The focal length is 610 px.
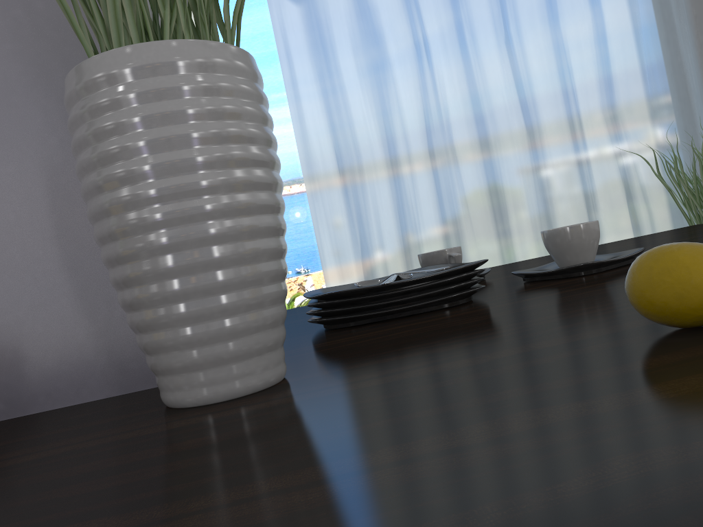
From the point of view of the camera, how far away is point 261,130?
0.44 m

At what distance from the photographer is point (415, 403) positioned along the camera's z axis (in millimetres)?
314

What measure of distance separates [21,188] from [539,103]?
3568 mm

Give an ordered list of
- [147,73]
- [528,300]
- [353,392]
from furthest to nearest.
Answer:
[528,300], [147,73], [353,392]

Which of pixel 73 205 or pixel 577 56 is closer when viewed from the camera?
pixel 73 205

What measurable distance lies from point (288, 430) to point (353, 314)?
1.34ft

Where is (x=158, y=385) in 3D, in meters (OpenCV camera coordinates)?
(-0.14, 0.09, 0.44)

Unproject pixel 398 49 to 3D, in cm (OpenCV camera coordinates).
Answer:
(28, -126, 359)

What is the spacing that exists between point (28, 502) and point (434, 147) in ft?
11.4

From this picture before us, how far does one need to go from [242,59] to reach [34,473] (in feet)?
0.97

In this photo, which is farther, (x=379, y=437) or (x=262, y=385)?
(x=262, y=385)

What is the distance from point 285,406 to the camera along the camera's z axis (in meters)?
0.37

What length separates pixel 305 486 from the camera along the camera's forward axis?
0.23m

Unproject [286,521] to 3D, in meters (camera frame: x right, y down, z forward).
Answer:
(-0.02, 0.08, 0.20)

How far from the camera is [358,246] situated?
3.52m

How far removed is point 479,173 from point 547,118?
0.56 meters

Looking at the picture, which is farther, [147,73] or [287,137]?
[287,137]

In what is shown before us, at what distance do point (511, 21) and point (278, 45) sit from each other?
141cm

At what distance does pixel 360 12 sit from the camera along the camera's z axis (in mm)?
3550

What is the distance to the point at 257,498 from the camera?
22cm

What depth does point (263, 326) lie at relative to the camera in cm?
43

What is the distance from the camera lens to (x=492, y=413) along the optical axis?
269 mm

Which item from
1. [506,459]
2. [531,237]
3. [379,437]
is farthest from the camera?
[531,237]
